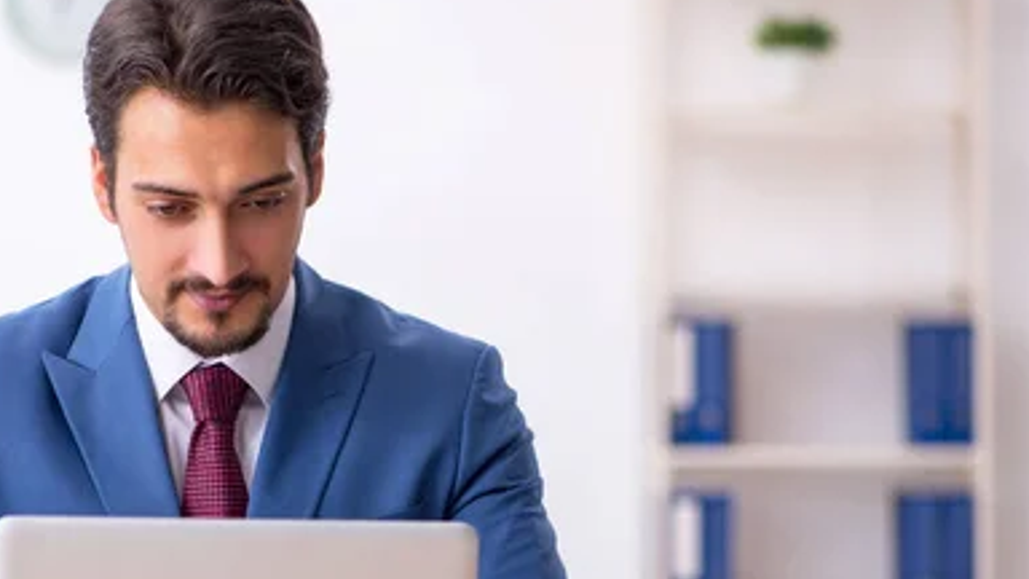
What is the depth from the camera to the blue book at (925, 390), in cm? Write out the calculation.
Edge pixels: (920, 323), (924, 443)
Actual span parallel to the image plane ≈ 26.6 cm
Span in pixels = √((924 - 920)² + (443 - 323)²) = 120 px
Focal length ≈ 2150 px
Depth = focal length × actual span / span in pixels = 2150 × 26.6 / 120 = 476.6 cm
